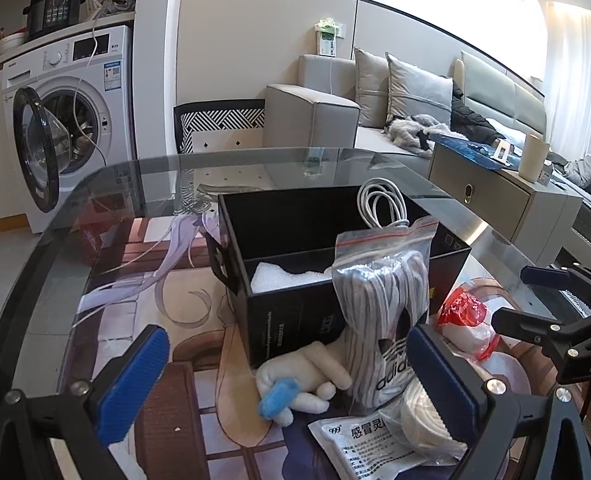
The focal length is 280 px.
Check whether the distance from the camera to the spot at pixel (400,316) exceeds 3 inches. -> Yes.
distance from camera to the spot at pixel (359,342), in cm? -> Approximately 14.4 centimeters.
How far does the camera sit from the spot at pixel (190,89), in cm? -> Approximately 135.1 centimeters.
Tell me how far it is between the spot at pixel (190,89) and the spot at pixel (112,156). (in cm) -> Approximately 70.1 centimeters.
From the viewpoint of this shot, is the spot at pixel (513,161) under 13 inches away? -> No.
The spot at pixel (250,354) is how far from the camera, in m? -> Approximately 0.165 meters.
